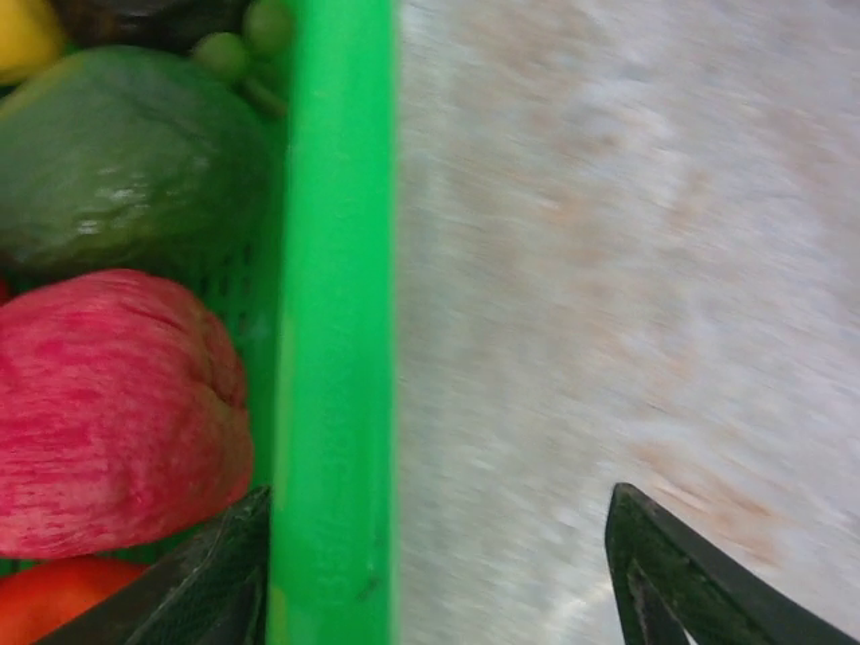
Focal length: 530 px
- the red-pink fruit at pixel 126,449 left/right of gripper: Left.
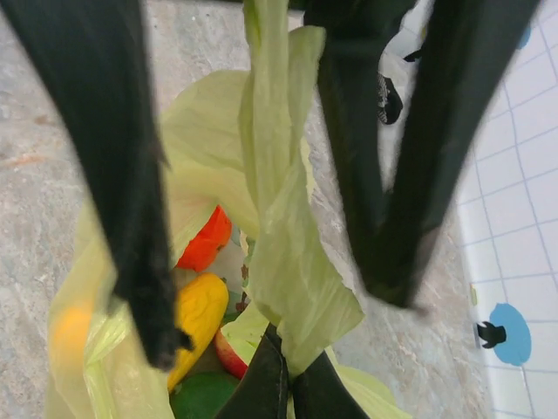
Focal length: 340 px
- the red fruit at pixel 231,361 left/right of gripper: Left.
